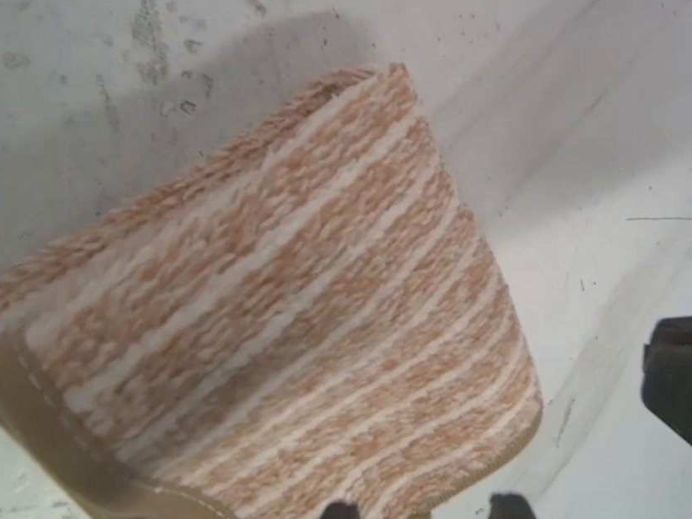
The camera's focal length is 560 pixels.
Estimate the true distance between point (98, 285) and point (44, 497). (Unit: centimetres) Format: JSON Answer: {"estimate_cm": 6.5}
nearer the camera? point (421, 498) or point (679, 382)
Format: JSON Answer: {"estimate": "point (679, 382)"}
Could you tell me how far apart point (328, 428) and point (679, 382) really are, in centimetres? Format: JSON Answer: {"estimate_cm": 8.2}
